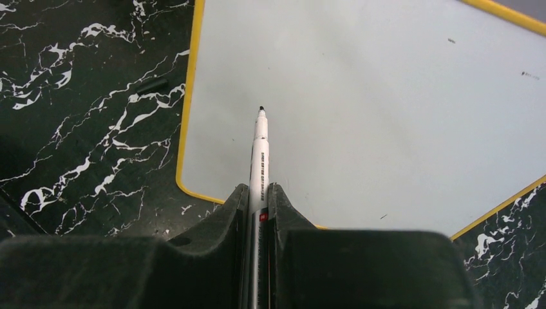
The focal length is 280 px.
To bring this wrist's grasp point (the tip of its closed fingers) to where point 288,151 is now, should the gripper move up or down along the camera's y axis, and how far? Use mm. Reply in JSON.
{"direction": "up", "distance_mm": 23}

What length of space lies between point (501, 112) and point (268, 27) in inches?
7.58

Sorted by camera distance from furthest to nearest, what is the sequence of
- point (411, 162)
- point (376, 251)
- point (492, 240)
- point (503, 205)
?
point (492, 240), point (503, 205), point (411, 162), point (376, 251)

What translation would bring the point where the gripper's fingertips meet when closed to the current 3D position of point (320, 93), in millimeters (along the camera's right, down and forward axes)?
(46, -70, 76)

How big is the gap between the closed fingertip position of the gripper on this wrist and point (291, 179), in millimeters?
139

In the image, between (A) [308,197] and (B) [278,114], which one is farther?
(A) [308,197]

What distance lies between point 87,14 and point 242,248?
0.414 m

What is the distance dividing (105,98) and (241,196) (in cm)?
32.0

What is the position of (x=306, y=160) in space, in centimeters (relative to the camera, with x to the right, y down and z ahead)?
(3.1, 0.3, 26.7)

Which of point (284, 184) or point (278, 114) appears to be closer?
point (278, 114)

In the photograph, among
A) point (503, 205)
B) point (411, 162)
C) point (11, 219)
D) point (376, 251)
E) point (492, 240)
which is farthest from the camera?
point (492, 240)

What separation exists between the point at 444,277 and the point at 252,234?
3.67 inches

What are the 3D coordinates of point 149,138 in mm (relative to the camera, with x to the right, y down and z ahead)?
(-161, -25, 359)

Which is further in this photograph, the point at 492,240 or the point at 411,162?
the point at 492,240

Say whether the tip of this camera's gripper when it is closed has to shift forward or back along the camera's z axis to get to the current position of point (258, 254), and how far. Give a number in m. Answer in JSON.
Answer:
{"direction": "back", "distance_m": 0.043}

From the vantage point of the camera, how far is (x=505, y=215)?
446 millimetres

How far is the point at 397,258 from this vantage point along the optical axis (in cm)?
3.2

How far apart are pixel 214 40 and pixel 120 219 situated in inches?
10.13

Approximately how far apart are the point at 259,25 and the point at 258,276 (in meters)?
0.170

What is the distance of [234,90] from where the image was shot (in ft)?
0.765

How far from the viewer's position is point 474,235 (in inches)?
16.98

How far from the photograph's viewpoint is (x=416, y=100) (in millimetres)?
219

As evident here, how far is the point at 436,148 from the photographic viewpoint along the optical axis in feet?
0.800

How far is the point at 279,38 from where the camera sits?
20.3cm

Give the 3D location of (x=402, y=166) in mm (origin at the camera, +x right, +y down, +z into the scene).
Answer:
(119, 8, 259)

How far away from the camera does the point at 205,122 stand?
25.6cm

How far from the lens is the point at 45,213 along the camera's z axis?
1.072ft
